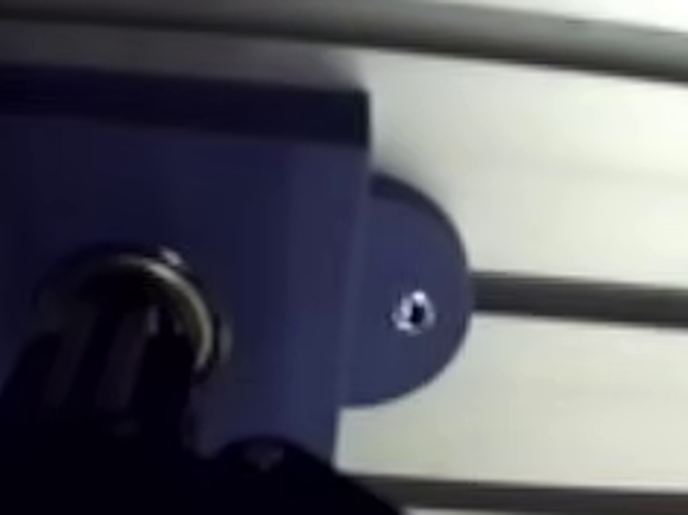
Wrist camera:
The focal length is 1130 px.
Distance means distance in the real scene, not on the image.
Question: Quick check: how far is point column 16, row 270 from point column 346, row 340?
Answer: Straight line: 5.6 cm.

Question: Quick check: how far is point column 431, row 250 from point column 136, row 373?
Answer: Straight line: 6.4 cm.

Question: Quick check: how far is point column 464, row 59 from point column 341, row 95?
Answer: Straight line: 2.2 cm.

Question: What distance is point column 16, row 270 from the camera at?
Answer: About 18.2 cm.

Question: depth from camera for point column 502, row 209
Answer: 20.2 cm.

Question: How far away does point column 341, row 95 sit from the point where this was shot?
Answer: Its depth is about 18.9 cm.

